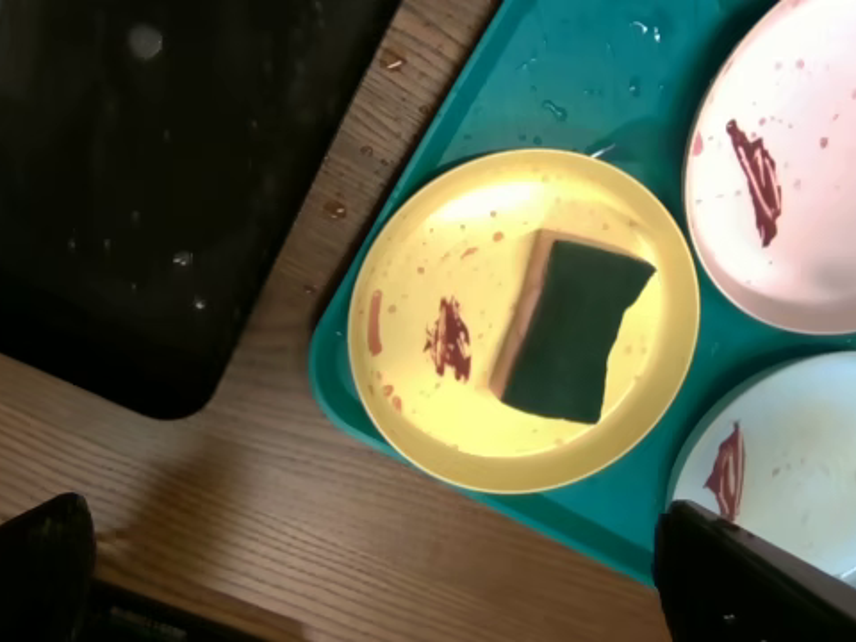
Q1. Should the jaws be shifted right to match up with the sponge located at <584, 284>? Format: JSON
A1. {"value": true}

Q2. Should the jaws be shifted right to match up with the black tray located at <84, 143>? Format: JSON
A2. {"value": false}

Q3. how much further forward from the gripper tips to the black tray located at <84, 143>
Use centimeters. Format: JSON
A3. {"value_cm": 22.3}

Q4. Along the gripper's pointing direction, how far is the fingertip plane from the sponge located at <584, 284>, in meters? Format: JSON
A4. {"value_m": 0.195}

